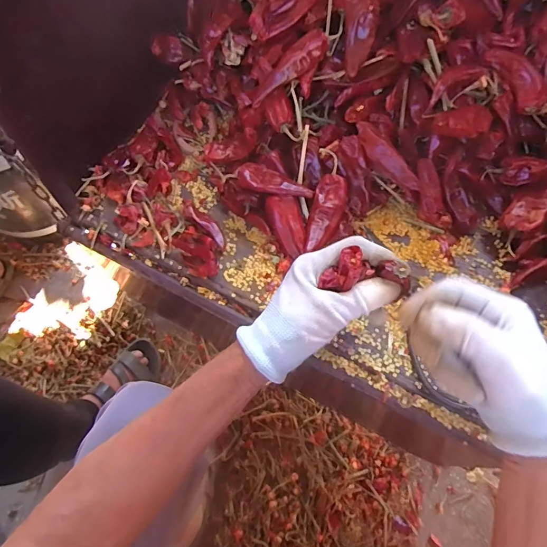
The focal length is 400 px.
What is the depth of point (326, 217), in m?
0.41
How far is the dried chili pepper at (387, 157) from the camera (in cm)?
42.0
